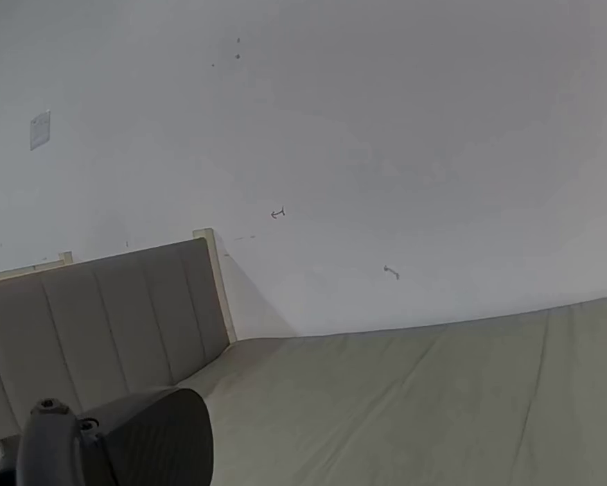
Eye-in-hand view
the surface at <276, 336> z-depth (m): 1.33
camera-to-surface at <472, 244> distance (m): 1.03
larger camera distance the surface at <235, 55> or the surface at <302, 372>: surface at <235, 55>
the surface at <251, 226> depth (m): 1.31
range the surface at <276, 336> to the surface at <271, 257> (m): 0.27
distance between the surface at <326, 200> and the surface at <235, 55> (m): 0.60
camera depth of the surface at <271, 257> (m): 1.29
